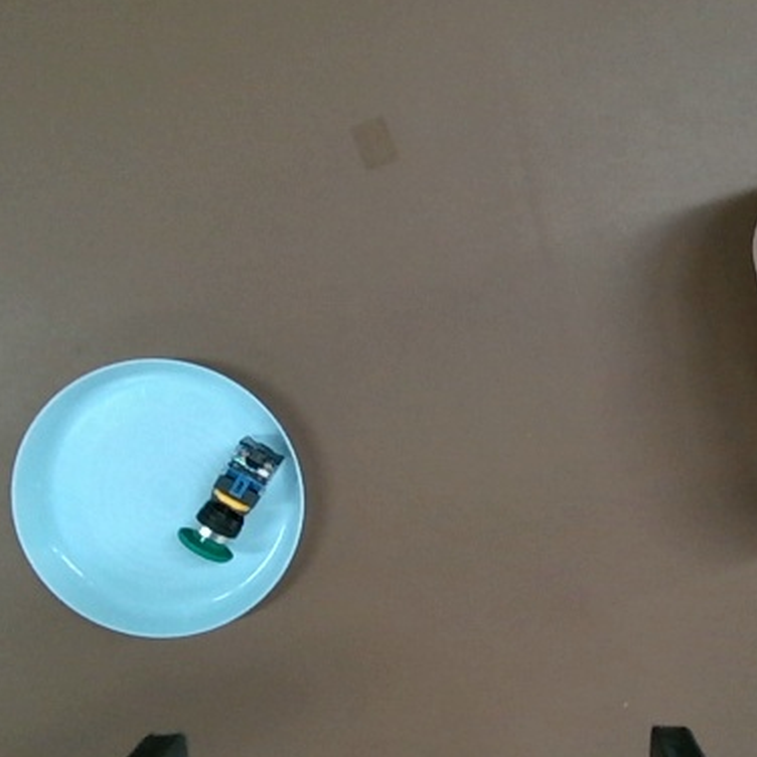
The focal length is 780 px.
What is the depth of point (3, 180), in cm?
48.9
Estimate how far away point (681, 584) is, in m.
0.569
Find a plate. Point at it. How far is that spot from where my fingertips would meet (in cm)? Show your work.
Where the fingertips would meet: pixel (424, 742), depth: about 16.4 cm
Plate: pixel (119, 460), depth: about 51.6 cm
Forward = object depth - fingertip depth = 51.6 - 16.4 = 35.2 cm
Right of the fingertips: about -22.4 cm
Down from the fingertips: about -5.4 cm
Distance = sqrt(forward^2 + right^2 + down^2) = sqrt(35.2^2 + (-22.4)^2 + (-5.4)^2) = 42.1 cm
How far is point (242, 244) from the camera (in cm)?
50.9
